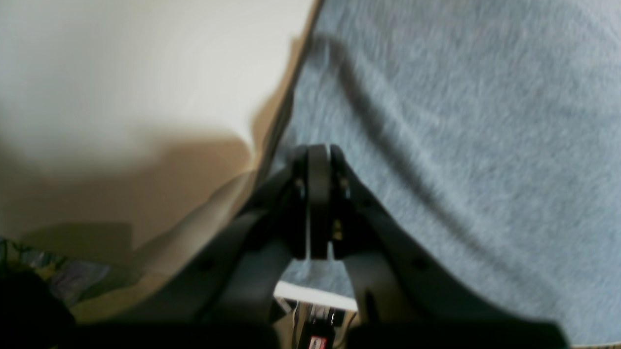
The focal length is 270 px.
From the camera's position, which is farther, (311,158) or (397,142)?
(397,142)

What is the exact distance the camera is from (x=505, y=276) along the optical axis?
0.578 ft

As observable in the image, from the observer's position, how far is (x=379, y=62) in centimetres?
16.0

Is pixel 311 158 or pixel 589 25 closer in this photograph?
pixel 311 158

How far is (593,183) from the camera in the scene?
0.19 meters

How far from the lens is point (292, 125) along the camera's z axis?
0.15 m

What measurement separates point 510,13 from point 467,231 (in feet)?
0.50

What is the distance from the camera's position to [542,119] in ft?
0.61

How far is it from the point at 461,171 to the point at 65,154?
21.7 cm

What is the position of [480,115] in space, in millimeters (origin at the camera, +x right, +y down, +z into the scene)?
(112, -39, 174)

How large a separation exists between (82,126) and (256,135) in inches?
3.25

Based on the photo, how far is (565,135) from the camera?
18.9 centimetres

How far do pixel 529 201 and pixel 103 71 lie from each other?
267mm

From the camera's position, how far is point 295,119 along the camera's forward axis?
14.7 cm

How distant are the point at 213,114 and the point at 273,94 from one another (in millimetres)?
33

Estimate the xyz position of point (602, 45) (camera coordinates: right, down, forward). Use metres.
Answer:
(0.226, -0.100, 0.198)

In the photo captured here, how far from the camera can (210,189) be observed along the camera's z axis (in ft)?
0.45

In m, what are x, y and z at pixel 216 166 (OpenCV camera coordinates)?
(-0.048, -0.004, 0.139)

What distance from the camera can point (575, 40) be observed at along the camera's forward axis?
19.2 centimetres

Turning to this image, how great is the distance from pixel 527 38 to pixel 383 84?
118 mm
